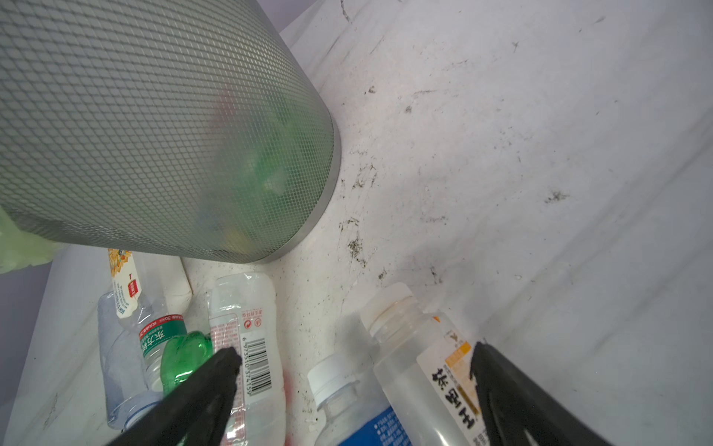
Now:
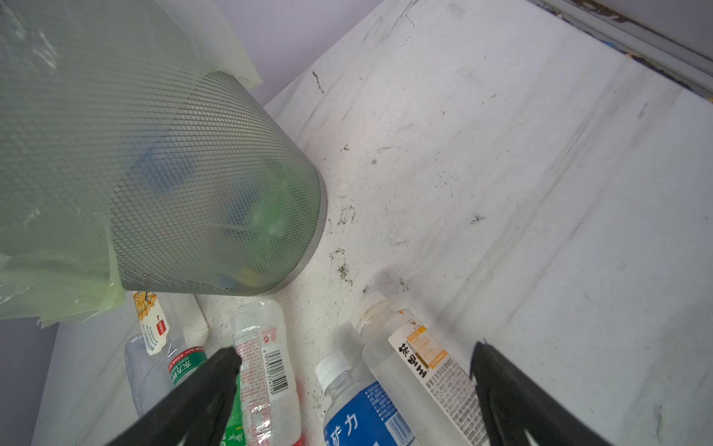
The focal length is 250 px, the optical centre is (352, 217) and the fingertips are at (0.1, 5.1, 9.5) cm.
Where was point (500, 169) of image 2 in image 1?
[600, 128]
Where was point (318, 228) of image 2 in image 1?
[326, 189]
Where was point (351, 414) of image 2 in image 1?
out of view
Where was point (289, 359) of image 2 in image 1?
[277, 350]
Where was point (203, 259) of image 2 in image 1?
[179, 213]
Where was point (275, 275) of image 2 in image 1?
[268, 242]
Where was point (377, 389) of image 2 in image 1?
[390, 421]
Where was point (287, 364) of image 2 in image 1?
[273, 356]
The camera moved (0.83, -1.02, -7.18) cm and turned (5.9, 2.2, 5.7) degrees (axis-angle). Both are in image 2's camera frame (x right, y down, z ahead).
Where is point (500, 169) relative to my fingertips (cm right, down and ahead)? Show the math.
Match in image 1: (600, 128)
Lens distortion: small
Without the rotation = (600, 128) rotated by (-5.9, -2.2, -5.7) degrees = (566, 137)
Shift in x = 566 - 500 = 66 px
Pixels from centre = 566 - 352 = 214 px
Depth = (focal length * move right - pixels from centre * move ahead) / shift = (250 * 0.83 - 214 * (-7.18)) / 66 = (207.5 - (-1536.52)) / 66 = 1744.02 / 66 = 26.4 cm
Right of the camera ≈ 15.6 cm
Down from the camera ≈ -4.7 cm
From the fingertips = (right, down, depth) - fingertips = (15.6, -4.7, 26.4) - (0.1, 5.1, 9.5) = (15.5, -9.8, 16.9) cm
Between the fingers? no
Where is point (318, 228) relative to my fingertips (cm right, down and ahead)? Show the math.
Match in image 1: (326, 189)
Lens distortion: small, but non-square pixels can throw off triangulation
Depth by eye ≈ 33.0 cm
Right of the camera ≈ -4.5 cm
Down from the camera ≈ 1.3 cm
From the fingertips = (right, down, depth) - fingertips = (-4.5, 1.3, 33.0) - (0.1, 5.1, 9.5) = (-4.6, -3.8, 23.5) cm
Between the fingers? no
